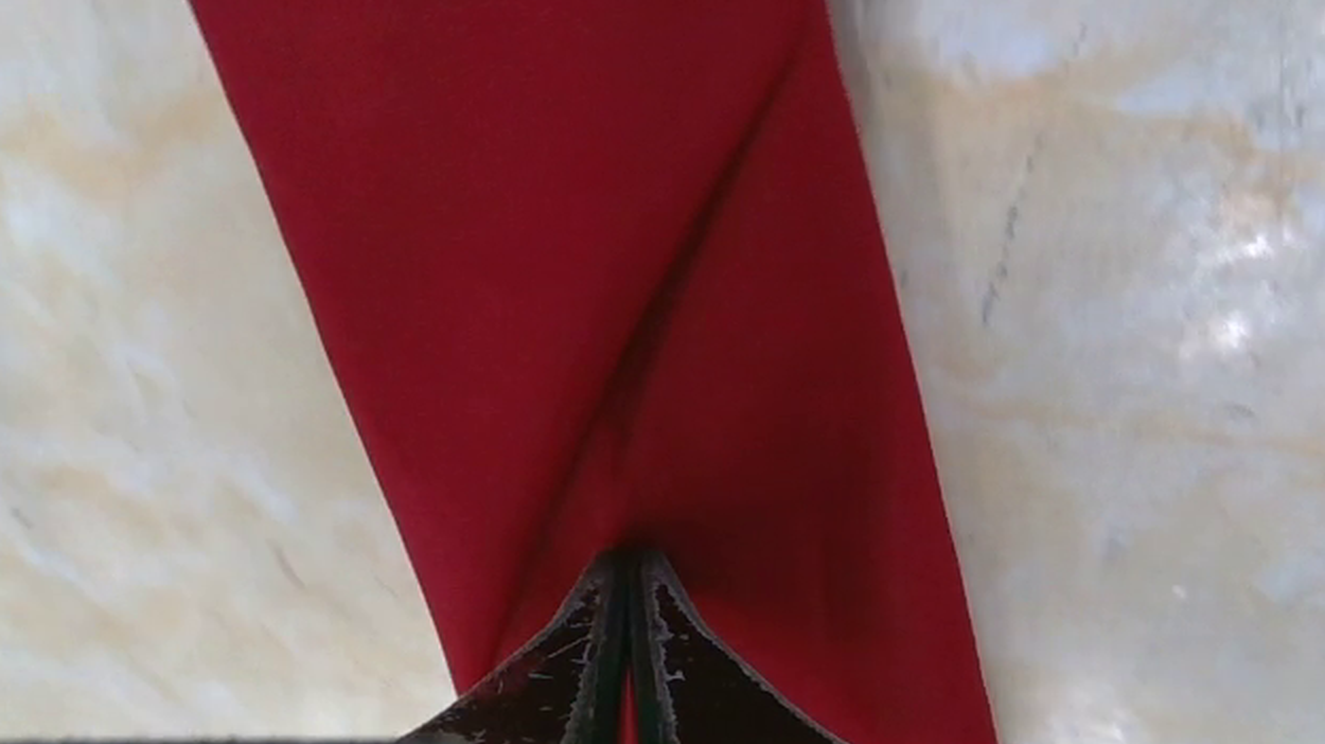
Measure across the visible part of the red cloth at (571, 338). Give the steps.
True size ≈ 8.4 cm
Opposite edges: (345, 387), (890, 271)
Apparent size = sqrt((890 - 345)^2 + (387 - 271)^2) = 557 px
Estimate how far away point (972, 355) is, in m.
0.124
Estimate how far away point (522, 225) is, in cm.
12.7
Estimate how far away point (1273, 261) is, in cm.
10.9
